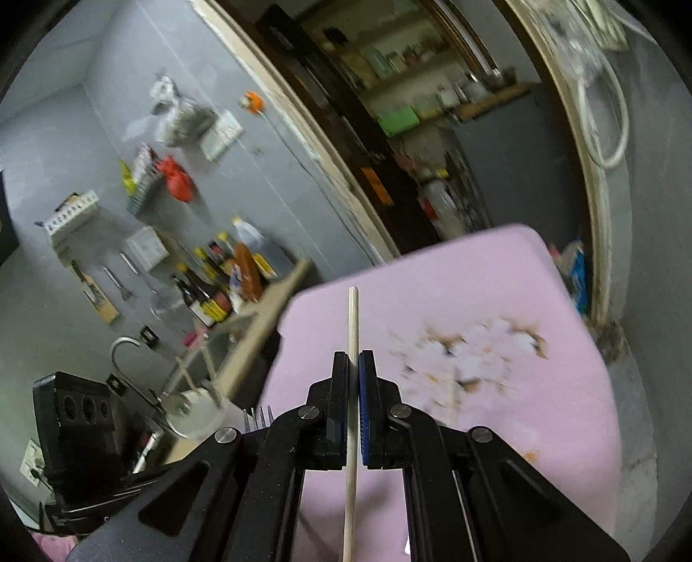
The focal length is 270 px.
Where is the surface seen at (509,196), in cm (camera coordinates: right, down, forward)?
(64.8, -38.0, 87.4)

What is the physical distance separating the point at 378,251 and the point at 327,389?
0.729 metres

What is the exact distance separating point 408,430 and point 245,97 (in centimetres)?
79.4

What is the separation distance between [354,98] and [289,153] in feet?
3.004

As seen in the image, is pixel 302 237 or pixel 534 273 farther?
pixel 302 237

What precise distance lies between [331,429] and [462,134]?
3.366 feet

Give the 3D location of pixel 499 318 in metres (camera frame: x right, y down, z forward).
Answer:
(0.183, 0.033, 0.283)

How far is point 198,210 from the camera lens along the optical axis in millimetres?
855

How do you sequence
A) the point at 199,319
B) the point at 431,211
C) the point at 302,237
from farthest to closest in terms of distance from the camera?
the point at 431,211 > the point at 199,319 > the point at 302,237

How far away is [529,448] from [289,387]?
0.358m

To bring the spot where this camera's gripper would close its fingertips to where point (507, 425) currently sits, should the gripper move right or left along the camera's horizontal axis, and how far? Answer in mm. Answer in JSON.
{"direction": "right", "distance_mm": 142}

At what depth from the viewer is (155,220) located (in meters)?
0.904

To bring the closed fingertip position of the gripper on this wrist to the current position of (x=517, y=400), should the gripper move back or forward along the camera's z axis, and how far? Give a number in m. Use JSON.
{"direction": "forward", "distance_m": 0.067}

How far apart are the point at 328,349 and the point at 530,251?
0.353m

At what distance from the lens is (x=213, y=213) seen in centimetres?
84.9

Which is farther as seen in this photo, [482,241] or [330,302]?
[330,302]

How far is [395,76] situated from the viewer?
133.8cm

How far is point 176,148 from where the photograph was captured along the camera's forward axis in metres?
0.695

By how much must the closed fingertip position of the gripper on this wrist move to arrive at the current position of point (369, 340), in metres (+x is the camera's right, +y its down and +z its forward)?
(0.031, 0.038, 0.270)

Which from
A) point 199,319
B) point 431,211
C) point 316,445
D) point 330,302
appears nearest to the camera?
point 316,445

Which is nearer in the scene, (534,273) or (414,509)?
(414,509)

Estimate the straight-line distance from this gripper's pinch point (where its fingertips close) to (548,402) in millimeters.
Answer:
195

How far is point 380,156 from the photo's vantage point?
1.322 m

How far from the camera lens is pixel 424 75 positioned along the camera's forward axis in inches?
52.33

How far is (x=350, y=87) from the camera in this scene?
3.851ft

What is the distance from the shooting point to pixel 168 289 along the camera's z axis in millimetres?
902

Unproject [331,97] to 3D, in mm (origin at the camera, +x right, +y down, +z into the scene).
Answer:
(-91, -1080, 1185)
